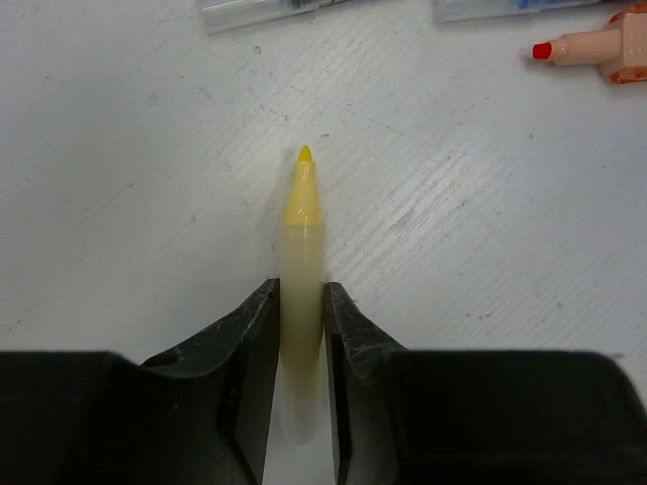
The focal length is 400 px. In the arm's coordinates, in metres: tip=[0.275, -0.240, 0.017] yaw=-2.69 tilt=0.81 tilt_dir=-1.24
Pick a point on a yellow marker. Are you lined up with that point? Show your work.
Yellow marker: at (304, 224)
Where the gripper would land if lowered straight down: (301, 290)
Offset right in the picture ≈ -0.001 m
Offset up in the picture ≈ 0.026 m
Picture right, in the arm's axes = (cos(yaw), sin(yaw)) = (cos(-2.69), sin(-2.69)) = (-0.900, -0.436)
Picture up, in the arm's axes = (-sin(yaw), cos(yaw)) = (0.436, -0.900)
Move = offset right * picture right + offset up * picture up = -0.001 * (-0.900, -0.436) + 0.026 * (0.436, -0.900) = (0.012, -0.023) m
New position = tip + move = (0.275, -0.240) + (0.012, -0.023) = (0.287, -0.263) m
Distance to move = sqrt(0.012^2 + (-0.023)^2) = 0.026 m
Lined up (within 0.02 m)? 0.026 >= 0.02, so no
